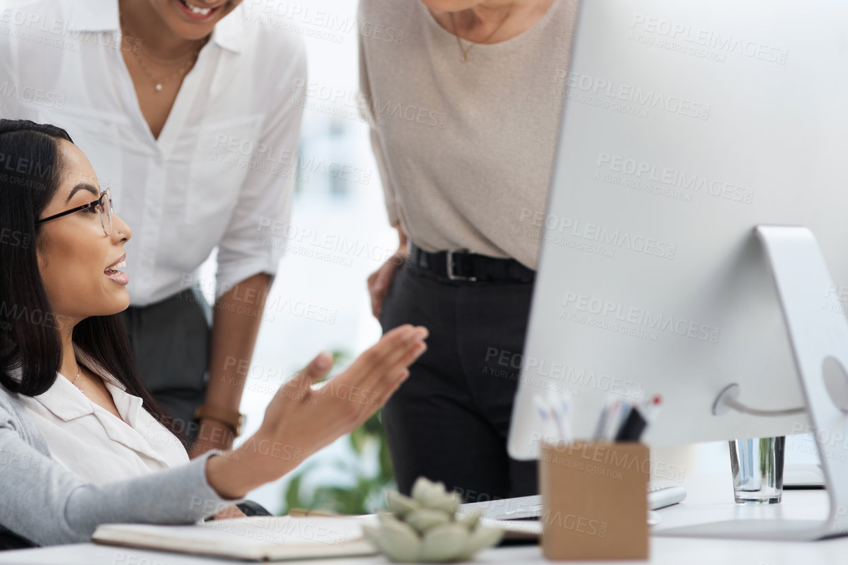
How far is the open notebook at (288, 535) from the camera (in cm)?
300.2
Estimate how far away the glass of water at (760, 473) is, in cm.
333.9
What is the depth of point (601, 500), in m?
2.889
